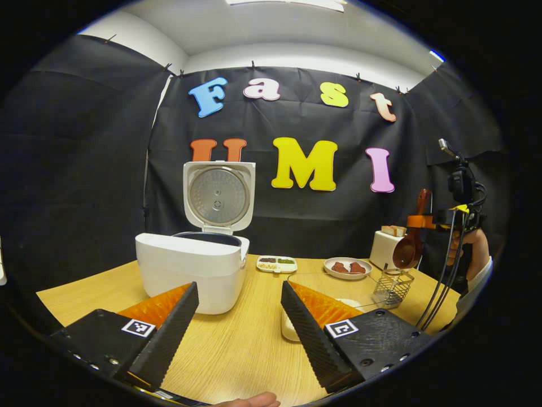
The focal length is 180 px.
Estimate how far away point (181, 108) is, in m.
0.92
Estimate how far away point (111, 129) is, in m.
0.65
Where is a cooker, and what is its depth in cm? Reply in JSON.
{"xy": [194, 271], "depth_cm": 28.6}
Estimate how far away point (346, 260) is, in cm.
63.8
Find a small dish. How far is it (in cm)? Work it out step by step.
Position in the image: (276, 263)
Endpoints: (255, 264), (297, 266)
Size in pixels = √((297 - 255)² + (266 - 264)²) = 42 px
Real size ≈ 15.6 cm
Distance = focal length · real size / size in pixels = 180 · 15.6 / 42 = 66.9 cm
